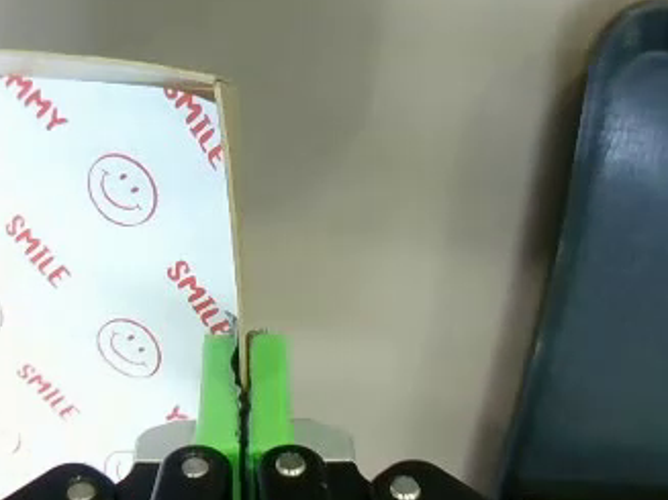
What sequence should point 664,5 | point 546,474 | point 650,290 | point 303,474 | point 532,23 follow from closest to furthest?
1. point 303,474
2. point 664,5
3. point 532,23
4. point 650,290
5. point 546,474

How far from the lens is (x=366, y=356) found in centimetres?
32.1

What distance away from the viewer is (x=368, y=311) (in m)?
0.314

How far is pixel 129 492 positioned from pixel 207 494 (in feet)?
0.042

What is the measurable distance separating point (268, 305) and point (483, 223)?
0.096 meters

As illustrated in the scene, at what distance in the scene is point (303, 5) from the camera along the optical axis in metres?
0.270

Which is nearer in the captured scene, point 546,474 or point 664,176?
point 664,176

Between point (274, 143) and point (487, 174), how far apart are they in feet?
0.280

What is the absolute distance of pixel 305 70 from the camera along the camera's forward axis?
0.278 metres

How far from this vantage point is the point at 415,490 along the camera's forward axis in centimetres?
10.3

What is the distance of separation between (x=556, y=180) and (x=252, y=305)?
0.448 ft

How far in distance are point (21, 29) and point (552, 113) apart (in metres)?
0.219

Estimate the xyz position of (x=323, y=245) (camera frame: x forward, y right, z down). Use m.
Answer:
(0.303, -0.004, -0.002)

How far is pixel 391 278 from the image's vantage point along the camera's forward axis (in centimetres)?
30.8

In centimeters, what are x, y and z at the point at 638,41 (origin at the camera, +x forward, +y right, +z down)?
(25.9, 11.8, -7.6)

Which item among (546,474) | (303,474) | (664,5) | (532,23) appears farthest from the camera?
(546,474)

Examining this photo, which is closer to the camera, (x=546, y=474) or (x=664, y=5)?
(x=664, y=5)

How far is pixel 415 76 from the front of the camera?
278 millimetres

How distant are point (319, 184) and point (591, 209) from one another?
11.1 centimetres

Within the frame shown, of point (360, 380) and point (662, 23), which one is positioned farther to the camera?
point (360, 380)

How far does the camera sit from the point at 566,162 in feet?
0.944

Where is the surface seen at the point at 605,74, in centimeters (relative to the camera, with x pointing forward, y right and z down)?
(26.3, 10.4, -6.4)

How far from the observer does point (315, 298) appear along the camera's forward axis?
312 mm
